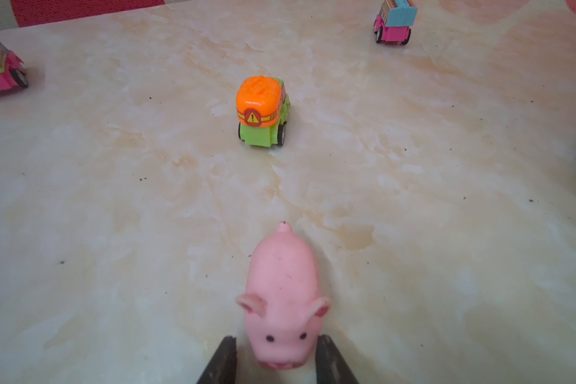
- Which is nearer to the camera, would you say: the pink pig or the orange drum?
- The pink pig.
- How wide should I open the fingers to get around the orange drum in mm?
- 26mm.
- Hey, how wide's the pink pig in mm?
- 29mm.
- What is the distance between the orange drum at pixel x=258, y=99 and the pink pig at pixel x=285, y=306, measured point to point in mm?
- 105mm.
